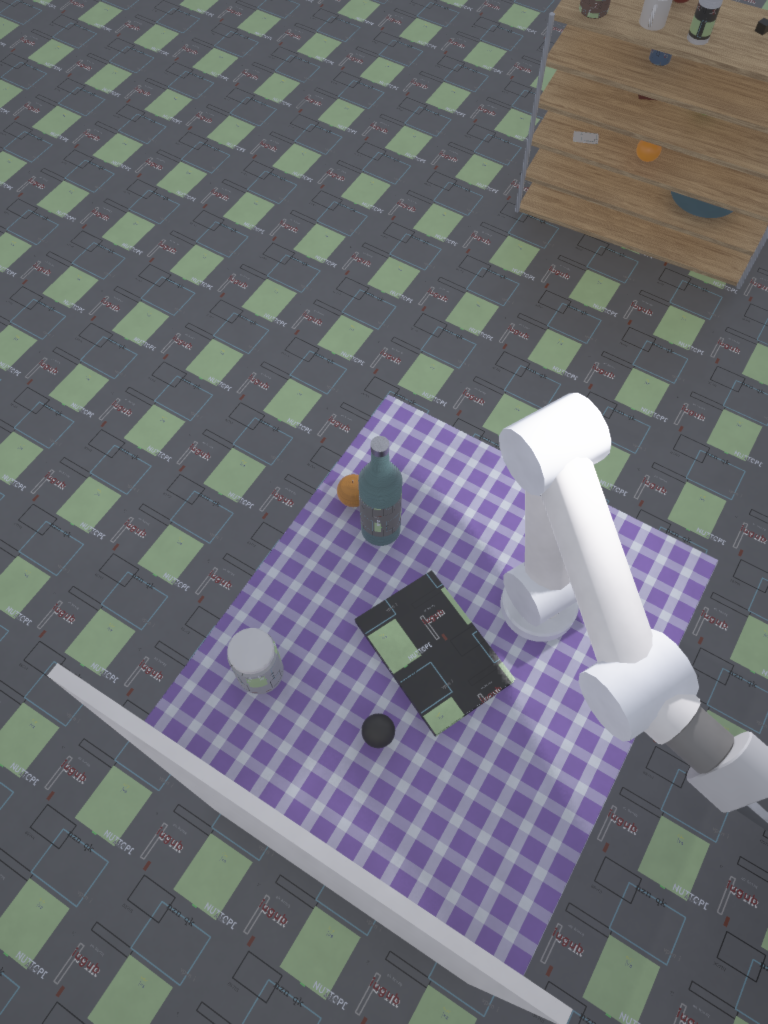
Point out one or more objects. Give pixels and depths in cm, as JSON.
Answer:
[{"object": "ball", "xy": [378, 730], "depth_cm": 135.6}, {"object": "bottle", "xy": [380, 496], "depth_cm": 140.4}]

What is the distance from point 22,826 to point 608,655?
1.72 metres

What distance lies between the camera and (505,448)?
1.17m

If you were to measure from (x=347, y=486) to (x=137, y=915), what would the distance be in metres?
1.26

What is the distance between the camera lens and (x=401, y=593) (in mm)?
1510

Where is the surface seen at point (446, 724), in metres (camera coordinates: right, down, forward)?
(0.105, 0.358, 1.400)

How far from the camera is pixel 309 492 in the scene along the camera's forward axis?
8.472ft

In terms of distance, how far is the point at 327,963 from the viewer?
1986 mm

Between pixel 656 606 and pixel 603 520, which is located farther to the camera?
pixel 656 606

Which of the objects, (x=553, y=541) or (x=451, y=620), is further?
(x=451, y=620)

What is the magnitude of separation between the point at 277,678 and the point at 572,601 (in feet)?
1.69

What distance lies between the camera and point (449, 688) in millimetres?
1429

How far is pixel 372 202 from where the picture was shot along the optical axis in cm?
316.7

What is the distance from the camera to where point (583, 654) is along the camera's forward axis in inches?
58.01

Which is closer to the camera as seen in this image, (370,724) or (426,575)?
(370,724)

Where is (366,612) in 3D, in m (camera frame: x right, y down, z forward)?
(-0.031, 0.181, 1.493)

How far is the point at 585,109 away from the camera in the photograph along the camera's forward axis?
107.25 inches

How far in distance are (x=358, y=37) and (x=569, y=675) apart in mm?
3246
